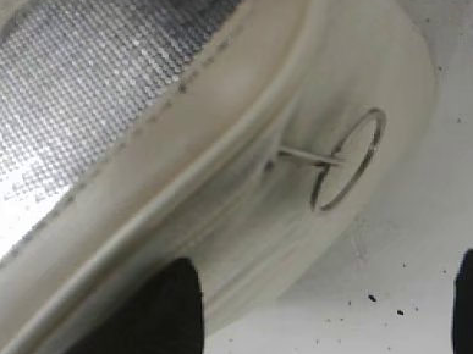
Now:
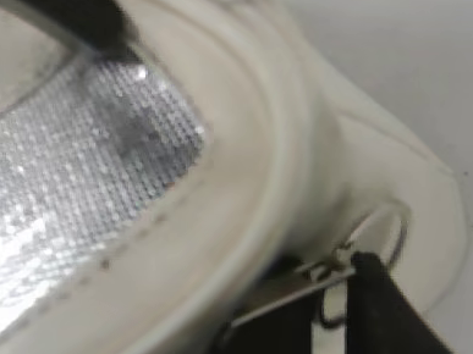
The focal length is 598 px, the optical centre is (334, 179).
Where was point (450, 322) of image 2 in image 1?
[426, 155]
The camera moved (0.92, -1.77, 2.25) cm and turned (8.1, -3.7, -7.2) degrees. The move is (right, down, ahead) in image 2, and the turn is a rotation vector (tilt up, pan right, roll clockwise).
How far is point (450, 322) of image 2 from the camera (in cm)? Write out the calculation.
Match in image 1: (426, 155)
Lens distortion: small
Without the rotation = (426, 155) rotated by (-8.1, 3.7, 7.2) degrees = (464, 254)
Parallax in y = 254 - 322 = -68 px
Pixels from centre = 254 - 179 = 75 px
Depth = (focal length * move down - pixels from centre * move ahead) / parallax = (598 * (-1.77) - 75 * 2.25) / (-68) = (-1058.46 - 168.75) / (-68) = -1227.21 / (-68) = 18.0 cm
